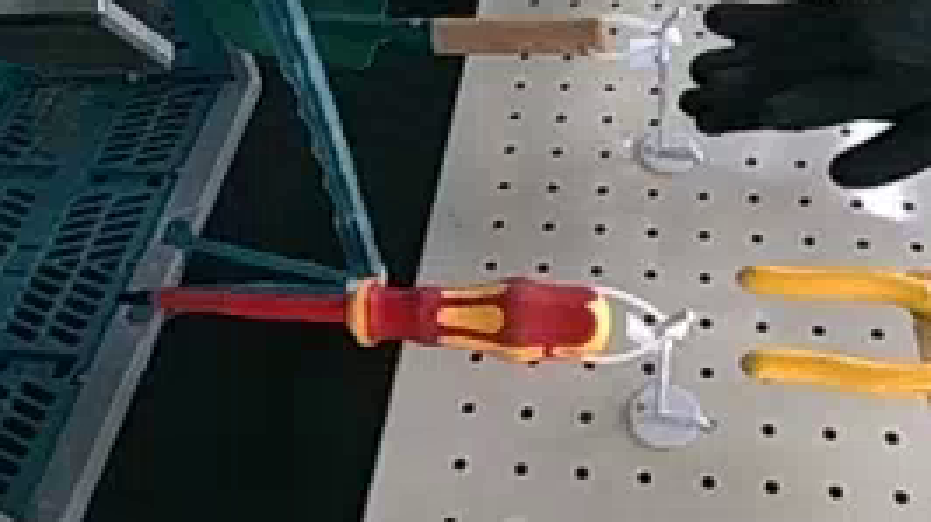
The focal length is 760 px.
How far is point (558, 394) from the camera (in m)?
0.377
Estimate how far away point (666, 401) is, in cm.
36.8
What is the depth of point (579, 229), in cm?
43.1
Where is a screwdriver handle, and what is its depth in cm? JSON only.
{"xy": [516, 317], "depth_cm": 28.4}
